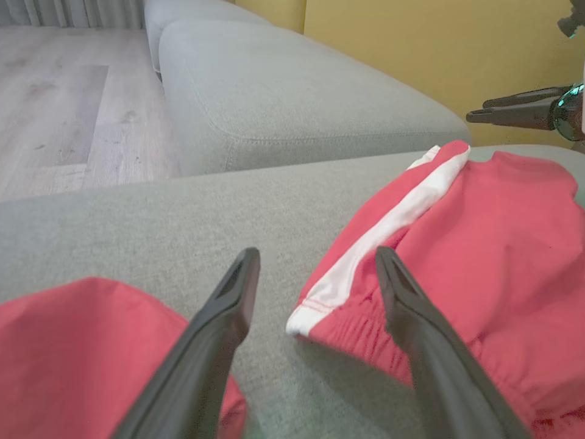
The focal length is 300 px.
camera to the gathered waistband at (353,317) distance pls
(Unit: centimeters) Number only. 11.8
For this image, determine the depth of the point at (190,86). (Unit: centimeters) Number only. 60.5
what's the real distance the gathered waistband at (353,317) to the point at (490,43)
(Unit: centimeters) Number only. 74.0
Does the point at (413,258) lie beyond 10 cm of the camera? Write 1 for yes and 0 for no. 1
